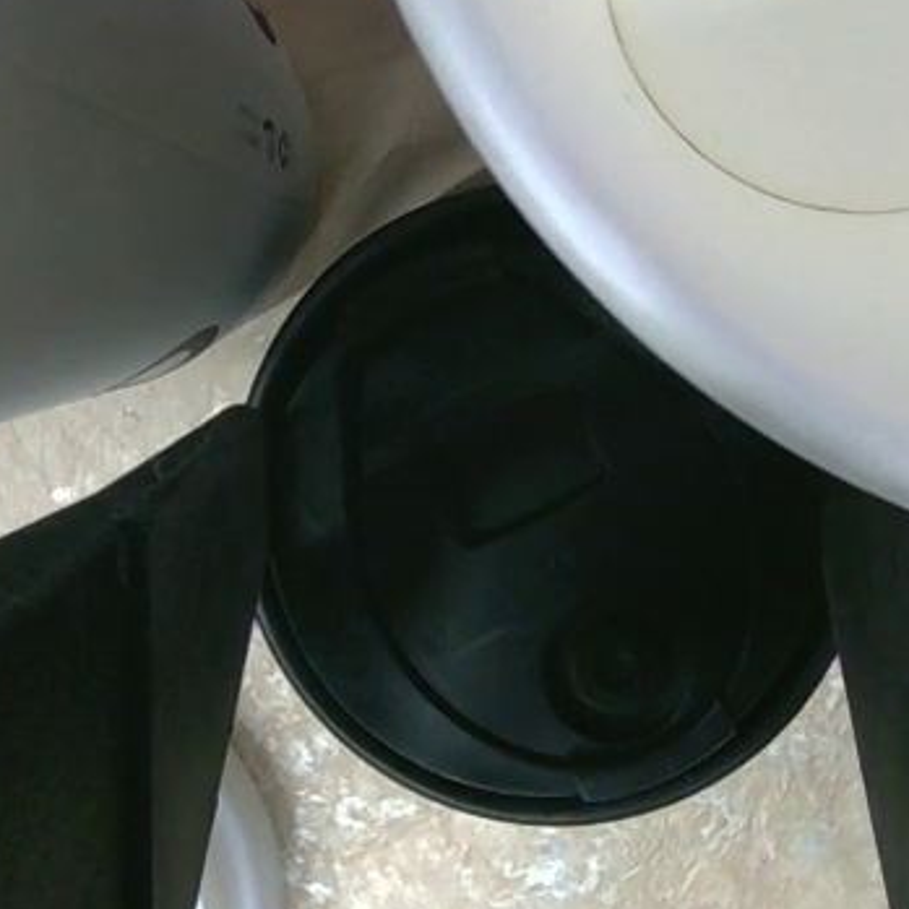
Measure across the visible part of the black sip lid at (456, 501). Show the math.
True size ≈ 8.0 cm
Edges: (276, 340), (746, 760)
Size in the image = √((746 − 276)² + (760 − 340)²) = 630 px
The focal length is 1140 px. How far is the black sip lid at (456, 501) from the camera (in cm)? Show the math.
Distance = focal length × true size ÷ size in the image = 1140 × 8.0 ÷ 630 = 14.5 cm
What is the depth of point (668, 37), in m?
0.128
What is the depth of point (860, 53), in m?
0.129
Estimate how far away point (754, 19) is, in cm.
12.9
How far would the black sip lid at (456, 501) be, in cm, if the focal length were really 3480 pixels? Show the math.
Distance = focal length × true size ÷ size in the image = 3480 × 8.0 ÷ 630 = 44.2 cm
